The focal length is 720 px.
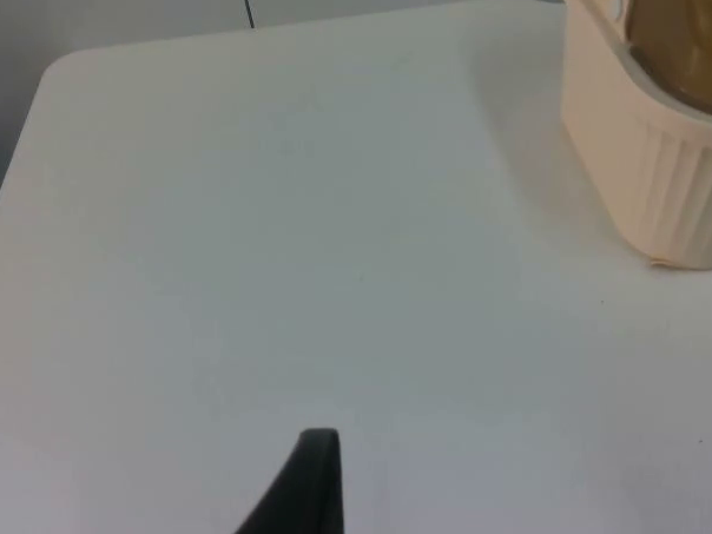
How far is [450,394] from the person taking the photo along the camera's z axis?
0.44 meters

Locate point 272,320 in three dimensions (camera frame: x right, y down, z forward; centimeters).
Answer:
(-5.6, 3.6, 48.8)

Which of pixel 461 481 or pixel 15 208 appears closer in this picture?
pixel 461 481

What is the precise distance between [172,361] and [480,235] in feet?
0.76

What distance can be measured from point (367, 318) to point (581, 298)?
0.14 meters

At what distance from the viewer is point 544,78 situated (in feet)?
2.11

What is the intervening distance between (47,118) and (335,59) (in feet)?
0.90

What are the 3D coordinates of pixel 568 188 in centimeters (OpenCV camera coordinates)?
(16.0, -5.9, 54.8)

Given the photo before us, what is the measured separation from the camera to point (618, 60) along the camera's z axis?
0.45 meters

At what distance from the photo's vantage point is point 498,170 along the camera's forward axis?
0.57 meters

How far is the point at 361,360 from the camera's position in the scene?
45.9 cm

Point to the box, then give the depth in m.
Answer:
(660,169), 0.441 m

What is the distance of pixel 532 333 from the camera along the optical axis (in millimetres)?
462

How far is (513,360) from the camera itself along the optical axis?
1.475ft

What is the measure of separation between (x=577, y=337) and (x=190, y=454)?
24.8 centimetres

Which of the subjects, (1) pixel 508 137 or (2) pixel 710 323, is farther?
(1) pixel 508 137

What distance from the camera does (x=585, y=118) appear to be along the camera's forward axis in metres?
0.54

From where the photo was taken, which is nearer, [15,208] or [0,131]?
[15,208]
